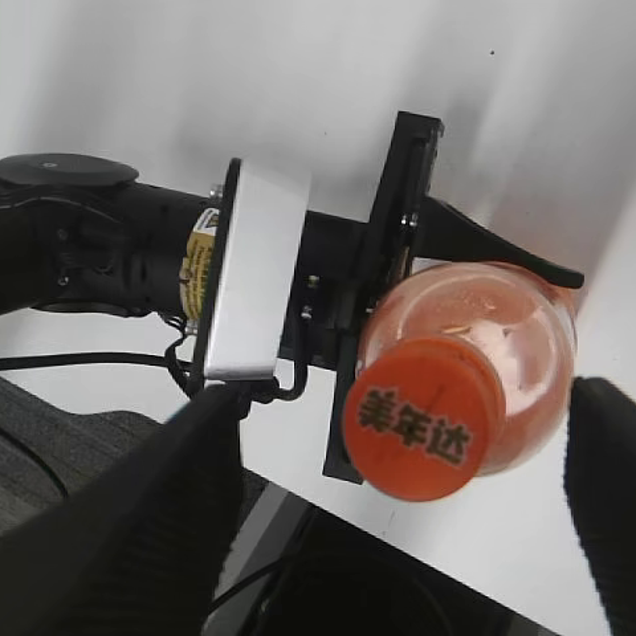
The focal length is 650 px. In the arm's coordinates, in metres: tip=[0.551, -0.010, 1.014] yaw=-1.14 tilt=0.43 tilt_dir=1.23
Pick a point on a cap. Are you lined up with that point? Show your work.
Cap: at (423, 424)
Going straight down, the gripper lands at: (410, 425)
Error right in the image ~ 0.002 m
Error up in the image ~ 0.000 m
Image right, in the arm's axes = (cos(yaw), sin(yaw)) = (cos(-1.14), sin(-1.14)) = (0.418, -0.909)
Image up, in the arm's axes = (-sin(yaw), cos(yaw)) = (0.909, 0.418)
Move = error right * image right + error up * image up = 0.002 * (0.418, -0.909) + 0.000 * (0.909, 0.418) = (0.001, -0.002) m
New position = tip + move = (0.551, -0.010) + (0.001, -0.002) = (0.552, -0.012) m
Distance to move = sqrt(0.001**2 + (-0.002)**2) = 0.002 m
Lined up (within 0.02 m)? 0.002 < 0.02, so yes
